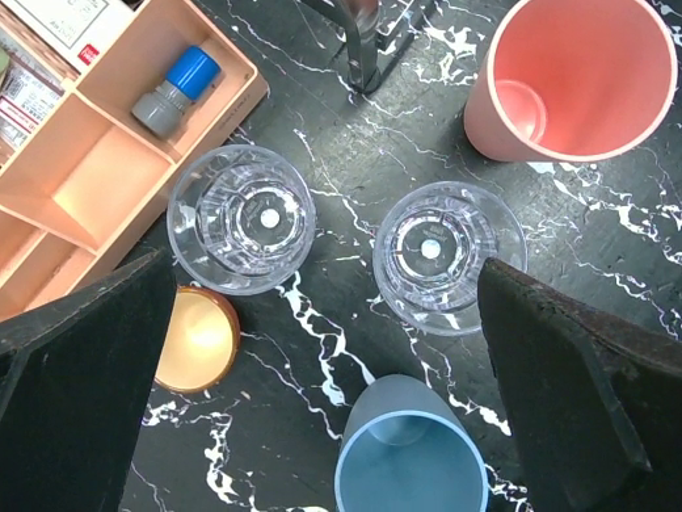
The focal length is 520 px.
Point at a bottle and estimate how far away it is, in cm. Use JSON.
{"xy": [161, 108], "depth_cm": 35.1}
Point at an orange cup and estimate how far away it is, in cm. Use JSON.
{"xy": [576, 84], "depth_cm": 31.4}
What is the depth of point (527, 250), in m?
0.36
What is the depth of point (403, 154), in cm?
37.0
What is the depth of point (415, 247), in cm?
36.6
